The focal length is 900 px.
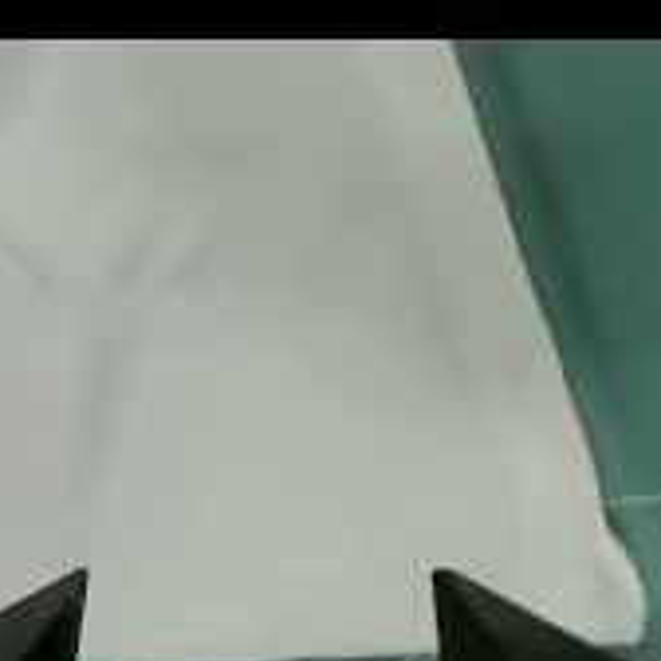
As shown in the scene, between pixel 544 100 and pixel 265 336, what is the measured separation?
0.10 meters

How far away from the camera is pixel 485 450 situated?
23.1 centimetres

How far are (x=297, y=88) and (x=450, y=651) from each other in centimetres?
14.4

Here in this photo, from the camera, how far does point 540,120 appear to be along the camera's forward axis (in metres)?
0.21

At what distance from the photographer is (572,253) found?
21.0cm

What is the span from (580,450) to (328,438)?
0.07 metres

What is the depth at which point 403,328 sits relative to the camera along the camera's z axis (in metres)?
0.24

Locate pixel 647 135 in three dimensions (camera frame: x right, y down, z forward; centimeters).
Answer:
(6.4, -3.9, 19.7)

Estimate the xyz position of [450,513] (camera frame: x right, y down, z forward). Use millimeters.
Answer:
(32, 49, 240)

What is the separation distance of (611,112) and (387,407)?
90mm

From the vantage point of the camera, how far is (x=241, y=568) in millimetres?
285

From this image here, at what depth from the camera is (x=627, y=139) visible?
0.20 m

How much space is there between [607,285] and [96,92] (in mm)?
162

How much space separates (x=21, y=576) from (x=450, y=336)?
218mm

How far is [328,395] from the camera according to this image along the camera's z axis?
0.25 meters

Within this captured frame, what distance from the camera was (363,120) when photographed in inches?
9.09

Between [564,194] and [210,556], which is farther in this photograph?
[210,556]

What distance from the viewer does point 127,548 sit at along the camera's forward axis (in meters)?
0.31

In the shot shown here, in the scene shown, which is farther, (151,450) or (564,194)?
(151,450)

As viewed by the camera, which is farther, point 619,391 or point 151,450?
point 151,450

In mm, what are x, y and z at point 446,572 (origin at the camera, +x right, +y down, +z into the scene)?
(25, 52, 192)
